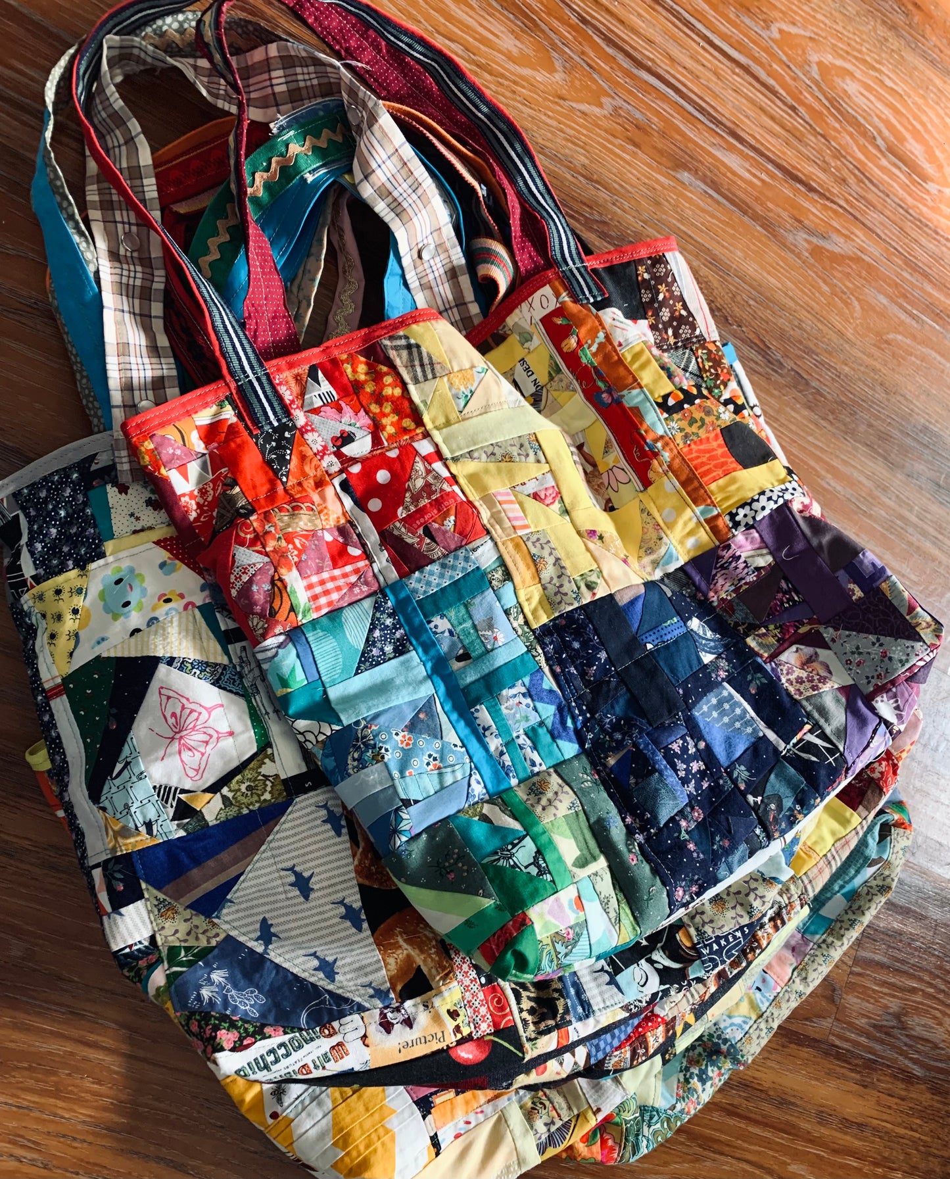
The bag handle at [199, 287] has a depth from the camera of 69.5 centimeters.
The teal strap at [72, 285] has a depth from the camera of 70.8 centimeters.
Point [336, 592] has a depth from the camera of 67.9 centimeters.
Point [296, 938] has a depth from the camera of 67.4 centimeters.
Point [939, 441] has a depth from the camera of 89.6 centimeters.
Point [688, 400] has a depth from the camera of 76.1 centimeters.
